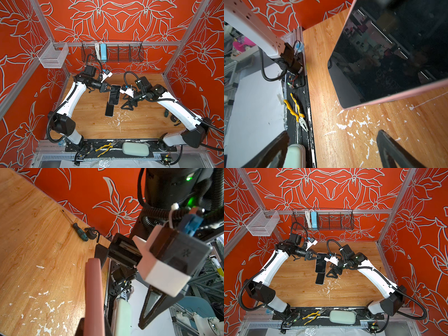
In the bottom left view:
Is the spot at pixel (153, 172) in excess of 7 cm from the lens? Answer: Yes
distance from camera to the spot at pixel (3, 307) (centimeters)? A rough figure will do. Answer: 27 cm
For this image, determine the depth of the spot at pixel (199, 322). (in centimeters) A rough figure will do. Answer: 94 cm
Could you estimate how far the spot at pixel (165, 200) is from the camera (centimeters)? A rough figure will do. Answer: 17 cm
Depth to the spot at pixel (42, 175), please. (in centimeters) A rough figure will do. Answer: 61 cm
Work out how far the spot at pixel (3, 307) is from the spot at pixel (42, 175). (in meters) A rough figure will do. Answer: 0.64 m
